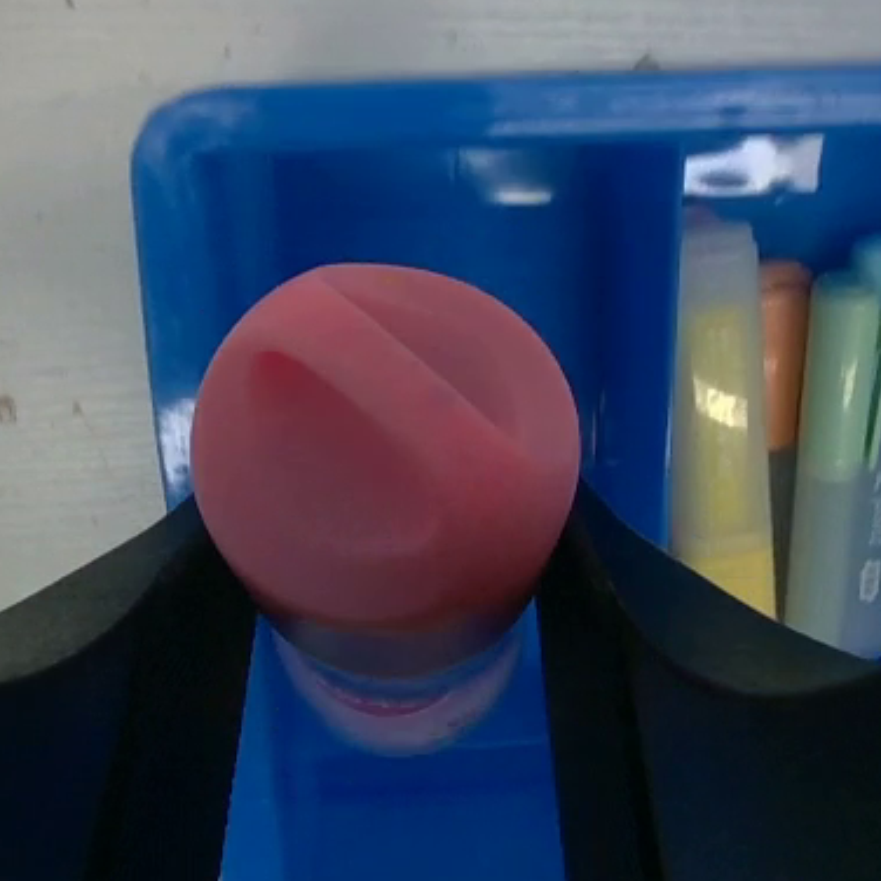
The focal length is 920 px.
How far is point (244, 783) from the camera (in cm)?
17.0
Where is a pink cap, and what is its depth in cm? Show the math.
Pixel: (385, 444)
Edges: (193, 424), (577, 472)
Apparent span = sqrt((577 - 193)**2 + (472 - 424)**2) = 387 px
Actual span ~ 4.3 cm
Distance = focal length * actual span / apparent span = 920 * 4.3 / 387 = 10.2 cm
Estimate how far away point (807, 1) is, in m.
0.216
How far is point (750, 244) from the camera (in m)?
0.197
